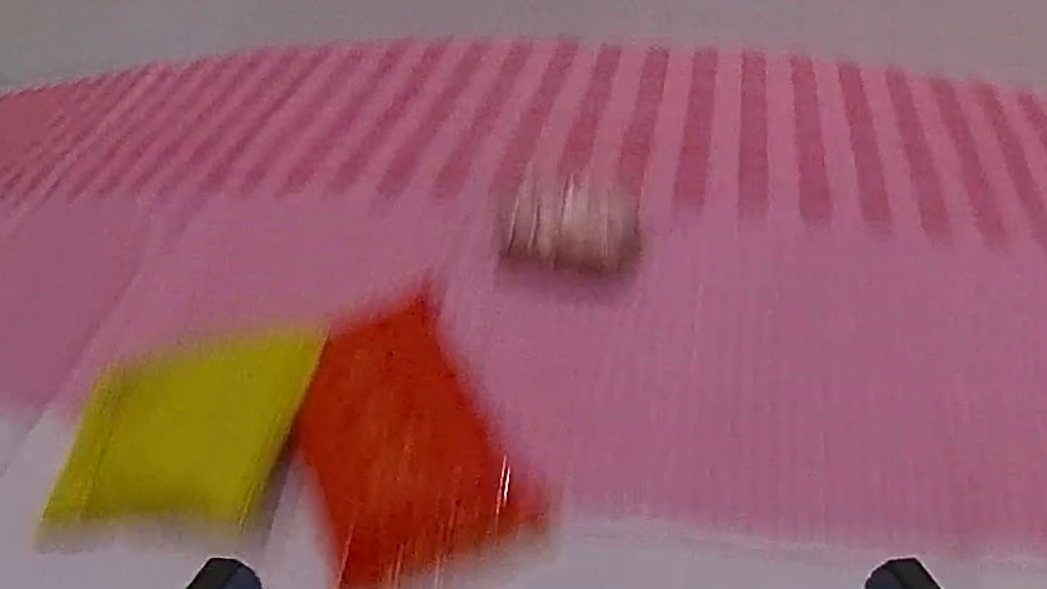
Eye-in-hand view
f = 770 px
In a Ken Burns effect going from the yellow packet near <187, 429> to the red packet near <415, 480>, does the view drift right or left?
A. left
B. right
B
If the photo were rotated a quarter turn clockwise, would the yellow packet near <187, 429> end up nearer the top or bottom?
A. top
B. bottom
A
